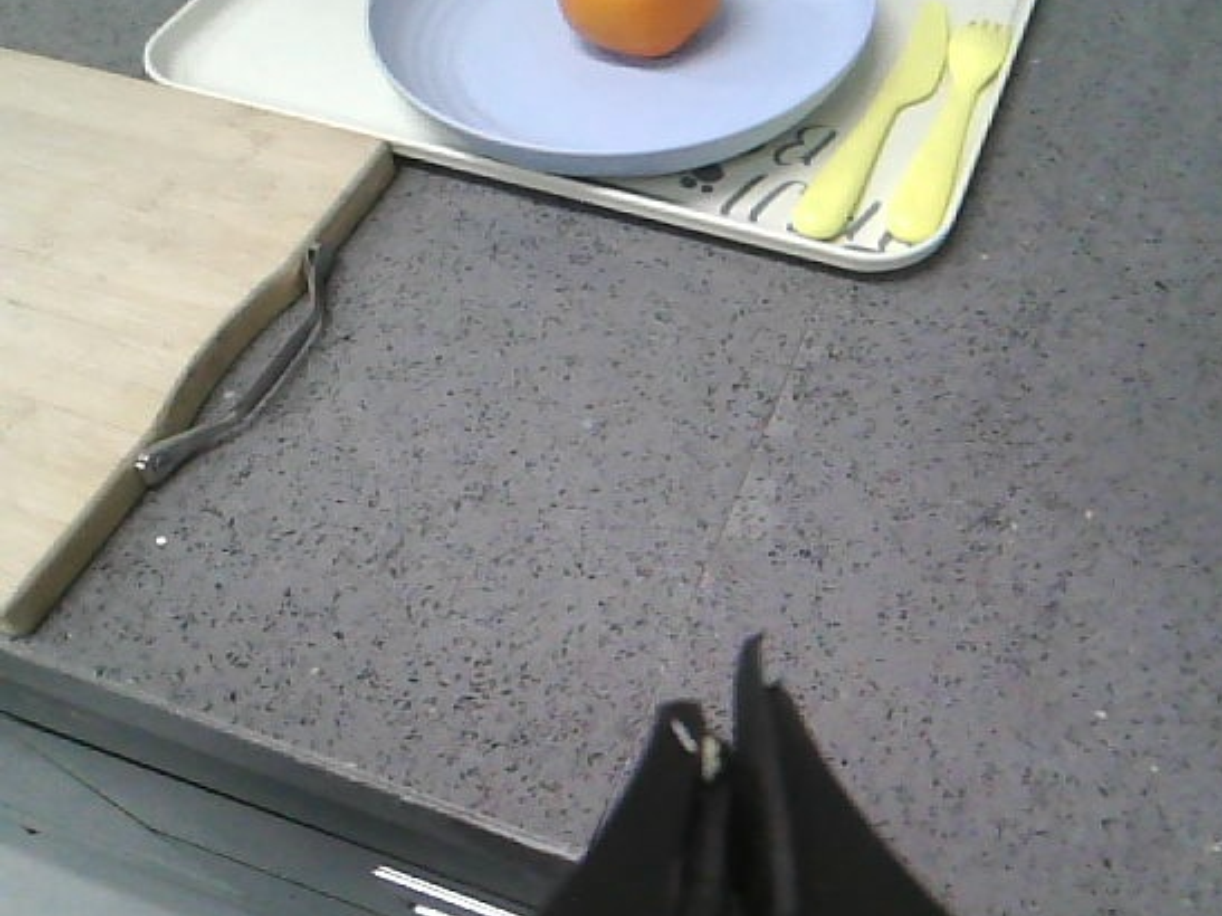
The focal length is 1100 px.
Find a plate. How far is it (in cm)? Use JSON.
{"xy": [479, 48], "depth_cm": 52.1}
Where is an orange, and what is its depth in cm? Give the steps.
Position in the image: (637, 14)
Edge pixels: (564, 14), (713, 14)
Size in the image = 713 - 564 = 149 px
Physical size ≈ 6.5 cm
Distance from the camera = focal length × physical size / size in the image = 1100 × 6.5 / 149 = 48.0 cm
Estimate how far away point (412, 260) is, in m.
0.45
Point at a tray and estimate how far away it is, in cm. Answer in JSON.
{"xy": [271, 39], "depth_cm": 52.8}
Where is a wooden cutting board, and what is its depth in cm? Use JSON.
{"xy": [161, 211], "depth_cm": 44.1}
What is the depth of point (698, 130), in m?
0.48
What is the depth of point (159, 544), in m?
0.37
